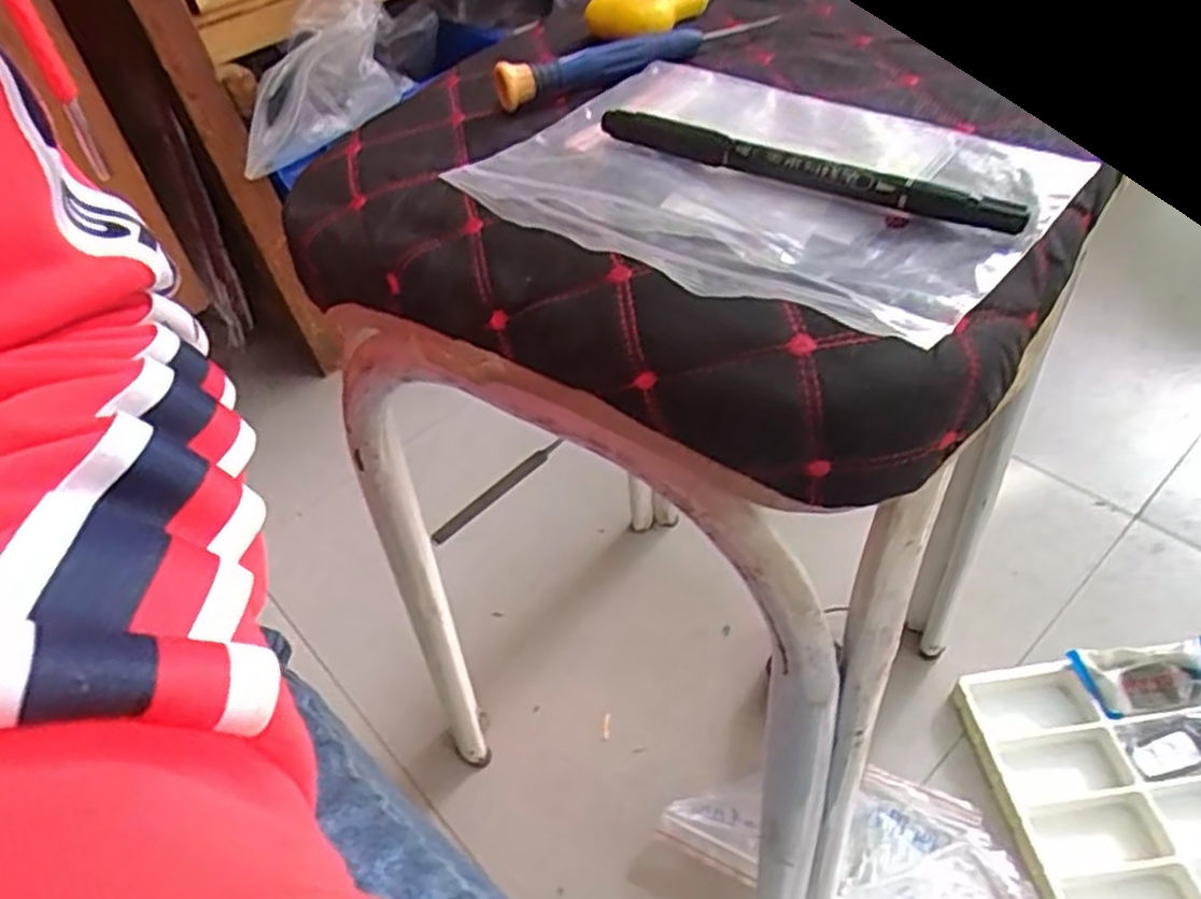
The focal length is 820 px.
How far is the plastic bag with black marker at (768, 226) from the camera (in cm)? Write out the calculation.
Opposite edges: (440, 175), (982, 303)
Physical size across the view ≈ 17.8 cm
Apparent size = √((982 − 440)² + (303 − 175)²) = 557 px
Depth = focal length × physical size ÷ apparent size = 820 × 17.8 ÷ 557 = 26.2 cm
